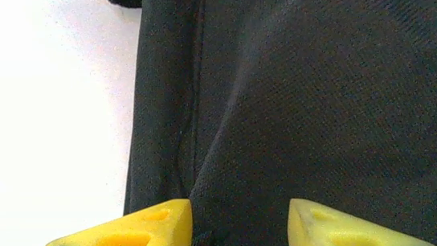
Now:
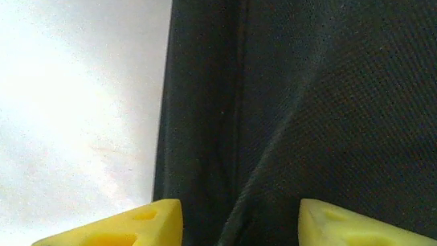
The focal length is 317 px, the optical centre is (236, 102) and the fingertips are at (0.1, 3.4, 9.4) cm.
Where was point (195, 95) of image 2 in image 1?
[159, 113]
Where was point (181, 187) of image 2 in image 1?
[146, 201]
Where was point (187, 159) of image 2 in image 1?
[152, 173]
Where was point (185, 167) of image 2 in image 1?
[149, 181]
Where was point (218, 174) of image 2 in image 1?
[177, 188]
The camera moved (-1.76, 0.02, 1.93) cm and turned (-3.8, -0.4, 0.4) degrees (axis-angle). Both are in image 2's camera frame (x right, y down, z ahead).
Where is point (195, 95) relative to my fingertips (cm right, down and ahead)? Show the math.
Same point in image 1: (159, 113)
Lens distortion: small
Without the rotation = (159, 113) rotated by (3.8, 0.4, -0.4) degrees = (161, 92)
Shift in x = 161 - 195 = -34 px
Pixels from centre = 161 - 236 = -75 px
Depth = (focal length · move right - pixels from centre · move ahead) / shift = (317 · (-1.76) - (-75) · 1.93) / (-34) = (-557.92 - (-144.75)) / (-34) = -413.17 / (-34) = 12.2 cm
Right of the camera = (x - centre x) · depth / focal length = (195 - 236) · 12.2 / 317 = -1.6 cm
Down from the camera = (y - centre y) · depth / focal length = (95 - 102) · 12.2 / 317 = -0.3 cm
Offset = (right, down, depth) - fingertips = (-1.6, -0.3, 12.2) - (0.1, 3.4, 9.4) = (-1.7, -3.7, 2.8) cm
Is that point where the fingertips would close? no
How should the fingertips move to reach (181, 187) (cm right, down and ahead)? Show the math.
Same point in image 1: (146, 201)
Lens distortion: small
Without the rotation = (146, 201) rotated by (3.8, 0.4, -0.4) degrees = (151, 179)
Shift in x = 151 - 181 = -30 px
Pixels from centre = 151 - 236 = -85 px
Depth = (focal length · move right - pixels from centre · move ahead) / shift = (317 · (-1.76) - (-85) · 1.93) / (-30) = (-557.92 - (-164.05)) / (-30) = -393.87 / (-30) = 13.1 cm
Right of the camera = (x - centre x) · depth / focal length = (181 - 236) · 13.1 / 317 = -2.3 cm
Down from the camera = (y - centre y) · depth / focal length = (187 - 102) · 13.1 / 317 = 3.5 cm
Offset = (right, down, depth) - fingertips = (-2.3, 3.5, 13.1) - (0.1, 3.4, 9.4) = (-2.4, 0.1, 3.7) cm
Is that point where the fingertips would close? no
